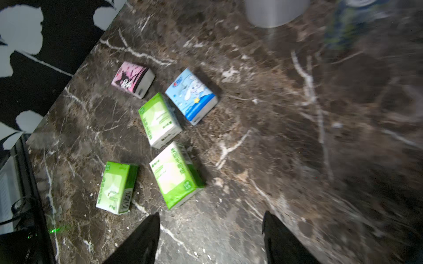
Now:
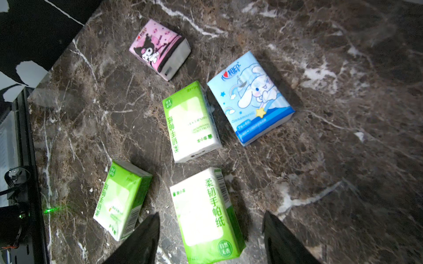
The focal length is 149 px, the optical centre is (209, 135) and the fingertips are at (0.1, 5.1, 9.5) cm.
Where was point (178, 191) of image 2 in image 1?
[155, 162]
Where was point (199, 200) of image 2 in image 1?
[168, 162]
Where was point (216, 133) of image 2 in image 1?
[176, 121]
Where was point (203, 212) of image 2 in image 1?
[172, 170]
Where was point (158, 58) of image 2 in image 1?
[132, 84]
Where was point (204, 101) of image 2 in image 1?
[165, 104]
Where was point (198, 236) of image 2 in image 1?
[170, 185]
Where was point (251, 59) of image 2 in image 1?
[188, 72]
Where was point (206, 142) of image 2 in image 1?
[169, 126]
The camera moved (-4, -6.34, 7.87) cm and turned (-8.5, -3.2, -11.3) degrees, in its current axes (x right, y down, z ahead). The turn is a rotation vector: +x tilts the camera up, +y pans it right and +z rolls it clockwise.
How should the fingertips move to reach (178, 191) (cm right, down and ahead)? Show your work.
Match in image 1: (155, 162)
Lens distortion: small
With the camera's turn undone = (155, 162) rotated by (8.5, 3.2, 11.3) degrees = (163, 130)
Parallax in y = 130 - 191 = -61 px
Pixels from centre = 130 - 135 = -5 px
Depth = (focal length * move down - pixels from centre * move ahead) / parallax = (149 * (-6.34) - (-5) * 7.87) / (-61) = (-944.66 - (-39.35)) / (-61) = -905.31 / (-61) = 14.8 cm
Right of the camera ≈ -3.1 cm
Down from the camera ≈ 5.2 cm
From the fingertips = (right, down, depth) - fingertips = (-3.1, 5.2, 14.8) - (0.1, 5.1, 9.5) = (-3.2, 0.1, 5.3) cm
Between the fingers? no
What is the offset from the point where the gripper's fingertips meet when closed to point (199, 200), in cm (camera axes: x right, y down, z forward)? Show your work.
Match in image 1: (168, 162)
Lens distortion: small
With the camera's turn undone = (168, 162) rotated by (8.5, 3.2, 11.3) degrees = (175, 132)
Parallax in y = 132 - 200 = -68 px
Pixels from centre = 132 - 135 = -3 px
Depth = (focal length * move down - pixels from centre * move ahead) / parallax = (149 * (-6.34) - (-3) * 7.87) / (-68) = (-944.66 - (-23.61)) / (-68) = -921.05 / (-68) = 13.5 cm
Right of the camera ≈ -0.9 cm
Down from the camera ≈ 5.5 cm
From the fingertips = (right, down, depth) - fingertips = (-0.9, 5.5, 13.5) - (0.1, 5.1, 9.5) = (-1.0, 0.4, 4.0) cm
Between the fingers? no
